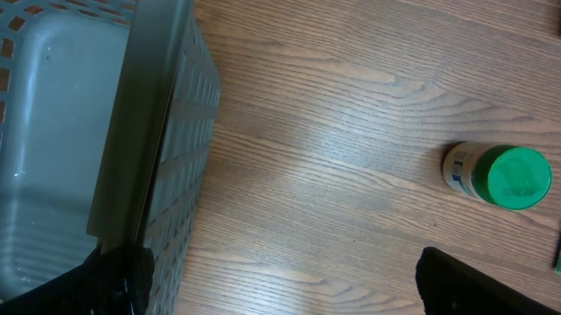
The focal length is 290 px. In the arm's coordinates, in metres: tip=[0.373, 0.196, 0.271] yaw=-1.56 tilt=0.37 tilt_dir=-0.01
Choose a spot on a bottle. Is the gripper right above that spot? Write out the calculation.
Bottle: pixel (501, 173)
Where the gripper would land: (280, 165)
Error right in the image ≈ 0.225 m
Error up in the image ≈ 0.003 m
Image right, in the arm's axes = (cos(yaw), sin(yaw)) = (cos(-1.56), sin(-1.56)) = (0.011, -1.000)
Image up, in the arm's axes = (-sin(yaw), cos(yaw)) = (1.000, 0.011)
Move = error right · image right + error up · image up = 0.225 · (0.011, -1.000) + 0.003 · (1.000, 0.011) = (0.005, -0.225) m
Target = tip + move = (0.373, 0.196) + (0.005, -0.225) = (0.378, -0.029) m
Distance to move = √(0.005² + (-0.225)²) = 0.225 m
Lined up (within 0.02 m)? 0.225 ≥ 0.02, so no
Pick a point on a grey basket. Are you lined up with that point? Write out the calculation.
Grey basket: pixel (88, 144)
Where the gripper would land: (280, 165)
Error right in the image ≈ -0.247 m
Error up in the image ≈ 0.026 m
Image right, in the arm's axes = (cos(yaw), sin(yaw)) = (cos(-1.56), sin(-1.56)) = (0.011, -1.000)
Image up, in the arm's axes = (-sin(yaw), cos(yaw)) = (1.000, 0.011)
Move = error right · image right + error up · image up = -0.247 · (0.011, -1.000) + 0.026 · (1.000, 0.011) = (0.023, 0.247) m
Target = tip + move = (0.373, 0.196) + (0.023, 0.247) = (0.396, 0.443) m
Distance to move = √(0.023² + 0.247²) = 0.248 m
Lined up (within 0.02 m)? 0.248 ≥ 0.02, so no
